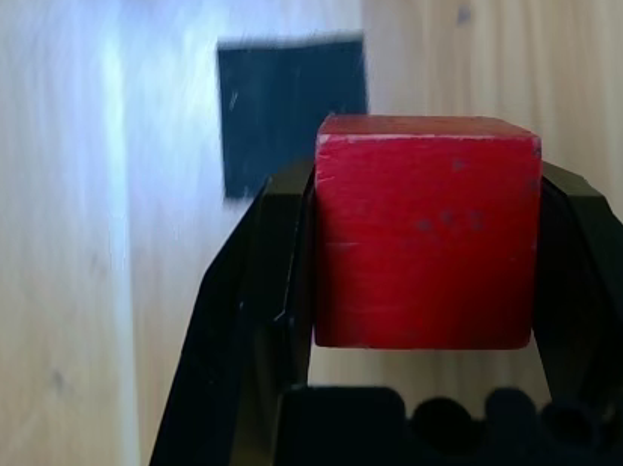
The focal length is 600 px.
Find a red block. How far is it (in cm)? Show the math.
Location: (427, 231)
Edges: (318, 231), (536, 235)
Apparent size = √((536 - 318)² + (235 - 231)²) = 218 px
True size ≈ 4.1 cm
Depth = focal length · true size / apparent size = 600 · 4.1 / 218 = 11.3 cm
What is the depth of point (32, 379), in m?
0.190
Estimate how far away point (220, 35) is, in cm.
20.3
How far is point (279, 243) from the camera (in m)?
0.095
